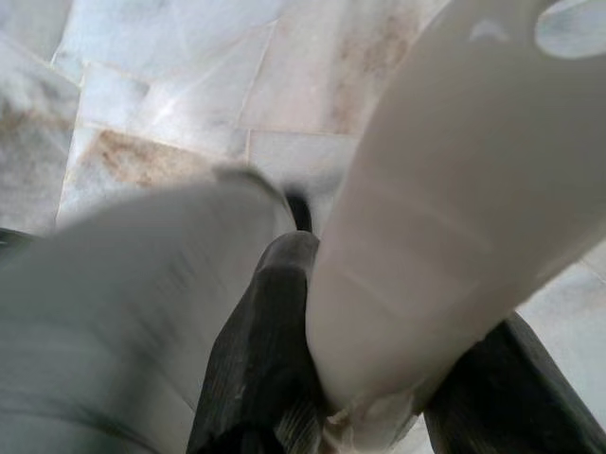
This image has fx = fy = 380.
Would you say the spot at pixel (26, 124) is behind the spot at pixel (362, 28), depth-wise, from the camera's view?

Yes

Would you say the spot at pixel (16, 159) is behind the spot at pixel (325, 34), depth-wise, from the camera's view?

Yes

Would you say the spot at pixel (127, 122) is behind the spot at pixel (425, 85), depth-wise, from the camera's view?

Yes

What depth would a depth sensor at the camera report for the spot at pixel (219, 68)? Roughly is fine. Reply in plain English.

The distance from the camera to the spot at pixel (219, 68) is 63 centimetres.

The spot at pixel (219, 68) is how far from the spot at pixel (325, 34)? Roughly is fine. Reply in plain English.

Measured point to point, the spot at pixel (325, 34) and the spot at pixel (219, 68) are 18 centimetres apart.

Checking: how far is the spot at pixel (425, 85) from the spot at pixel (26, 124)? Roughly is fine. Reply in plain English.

The spot at pixel (26, 124) lies at a distance from the spot at pixel (425, 85) of about 83 centimetres.

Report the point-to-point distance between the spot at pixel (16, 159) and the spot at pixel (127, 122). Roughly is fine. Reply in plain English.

Taking depth into account, the spot at pixel (16, 159) and the spot at pixel (127, 122) are 23 centimetres apart.

